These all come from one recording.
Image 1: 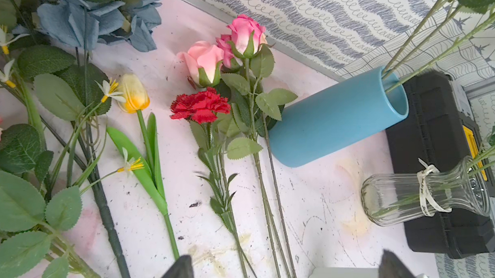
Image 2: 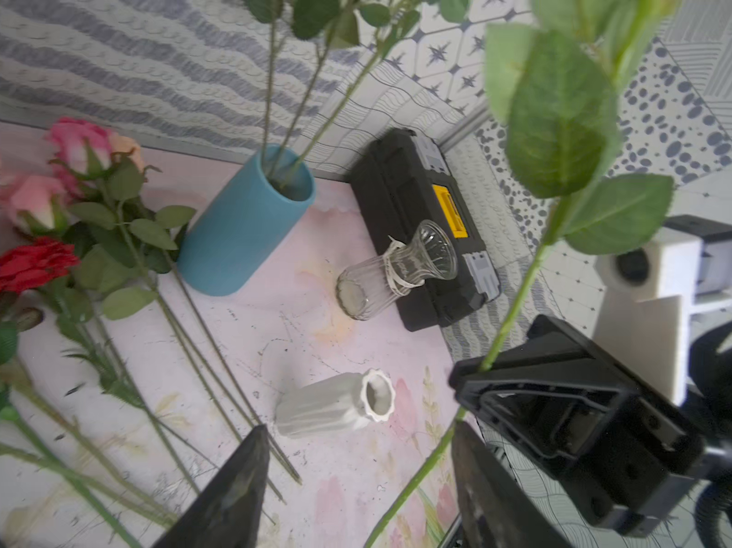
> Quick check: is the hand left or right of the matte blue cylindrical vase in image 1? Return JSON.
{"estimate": "left"}
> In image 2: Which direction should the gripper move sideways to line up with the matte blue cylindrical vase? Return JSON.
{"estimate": "left"}
